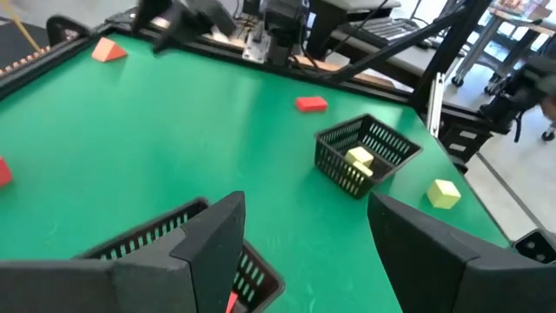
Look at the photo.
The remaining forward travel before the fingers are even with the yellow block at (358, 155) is 303 mm.
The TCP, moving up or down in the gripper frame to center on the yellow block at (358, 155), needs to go 83 mm down.
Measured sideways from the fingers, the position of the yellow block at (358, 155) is 106 mm right.
